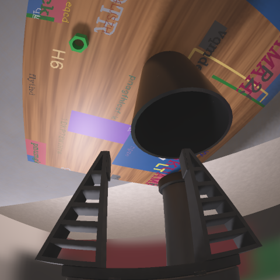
<question>I need to center on the nut seen at (75,46). Shift left or right?</question>
<answer>Left.</answer>
<question>Could you estimate how far the cup seen at (179,110) is from the fingertips of the gripper?</question>
<answer>9.7 centimetres.</answer>
<question>Can you tell how far the nut seen at (75,46) is from the camera?</question>
<answer>Roughly 16.3 centimetres.</answer>
